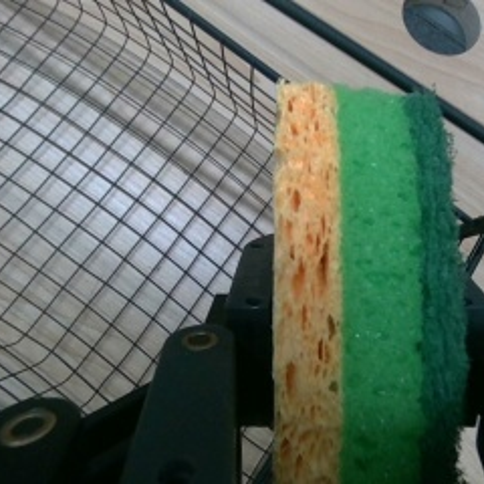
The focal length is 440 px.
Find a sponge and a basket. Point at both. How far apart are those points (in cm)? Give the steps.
Sponge: pixel (372, 357), depth ≈ 6.7 cm
Basket: pixel (73, 184), depth ≈ 20.6 cm
Gap in the image plane ≈ 12.7 cm
Depth gap = 20.6 - 6.7 = 13.9 cm
Straight-line distance = √(gap in the image plane² + depth gap²) = √(12.7² + 13.9²) = 18.8 cm
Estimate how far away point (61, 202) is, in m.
0.20
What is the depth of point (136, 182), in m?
0.21
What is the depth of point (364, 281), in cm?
6.9
